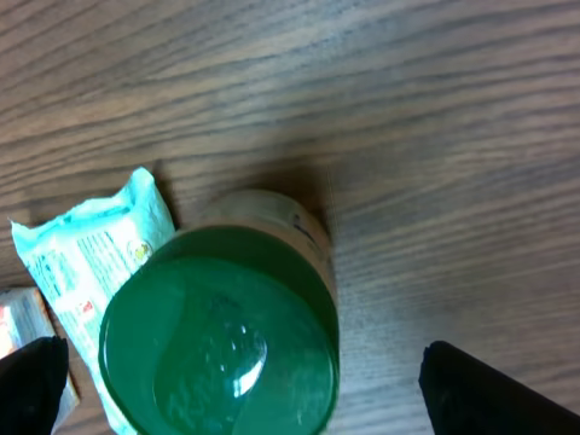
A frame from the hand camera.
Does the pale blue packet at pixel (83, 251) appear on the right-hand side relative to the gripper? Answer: no
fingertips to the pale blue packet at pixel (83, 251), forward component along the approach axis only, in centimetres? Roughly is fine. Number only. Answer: 8
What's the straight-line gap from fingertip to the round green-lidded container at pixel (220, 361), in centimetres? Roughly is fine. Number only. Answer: 1
